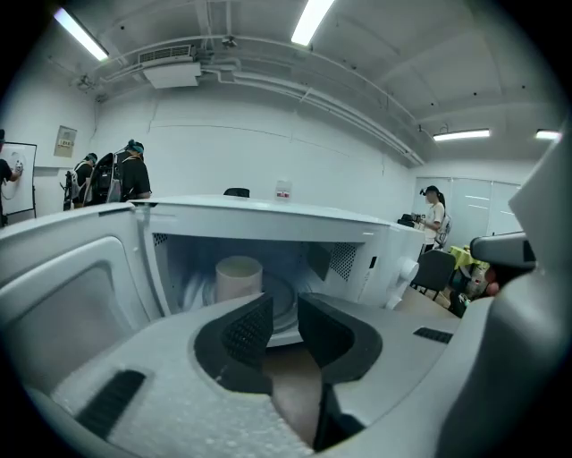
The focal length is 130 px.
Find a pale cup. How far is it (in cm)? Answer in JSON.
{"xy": [239, 277], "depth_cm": 19.0}
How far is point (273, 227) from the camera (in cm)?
14.1
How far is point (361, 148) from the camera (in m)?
2.570
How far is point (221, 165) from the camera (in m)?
1.969
